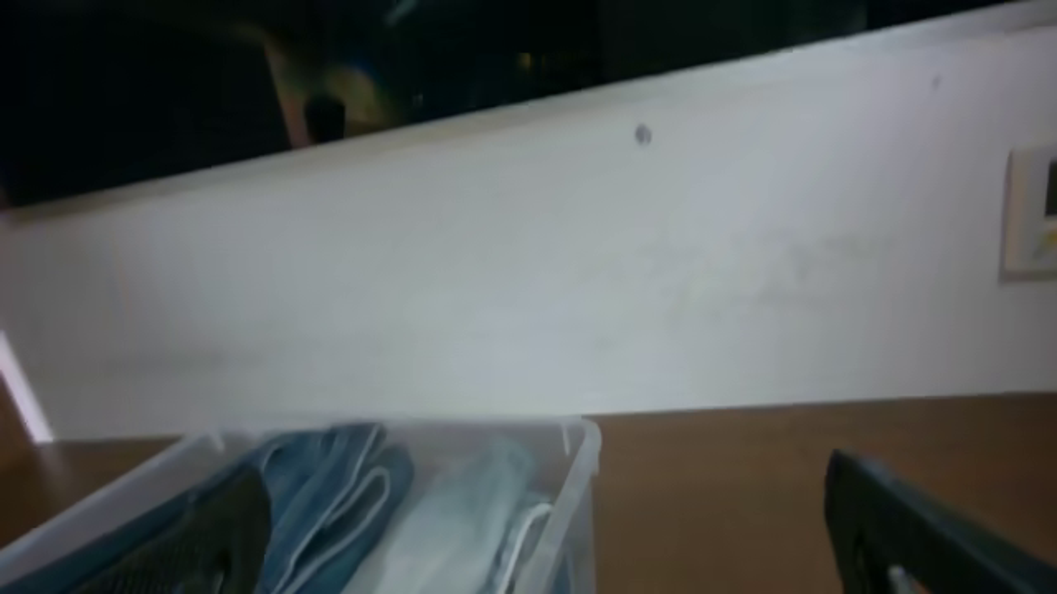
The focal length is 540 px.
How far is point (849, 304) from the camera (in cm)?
58.6
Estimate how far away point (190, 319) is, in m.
0.791
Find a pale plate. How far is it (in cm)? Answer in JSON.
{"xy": [1031, 210], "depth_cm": 51.3}
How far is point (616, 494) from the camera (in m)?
0.526
